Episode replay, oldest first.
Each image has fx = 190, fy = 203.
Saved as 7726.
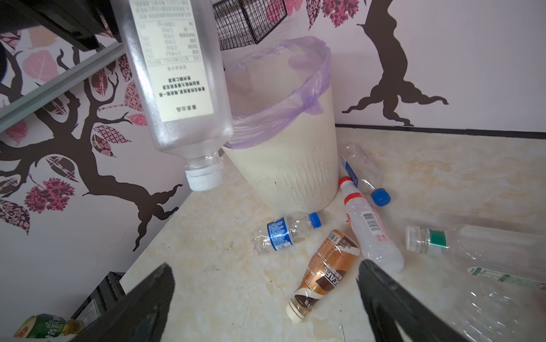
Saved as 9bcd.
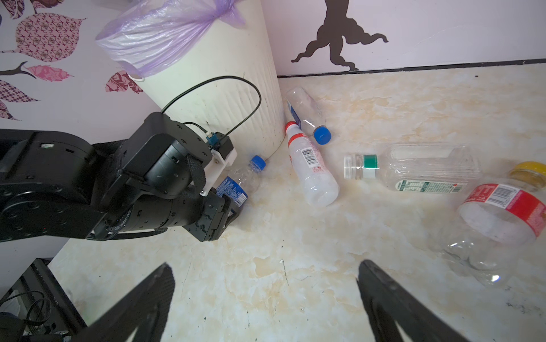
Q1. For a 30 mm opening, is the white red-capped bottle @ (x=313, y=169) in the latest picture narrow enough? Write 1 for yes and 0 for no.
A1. 0

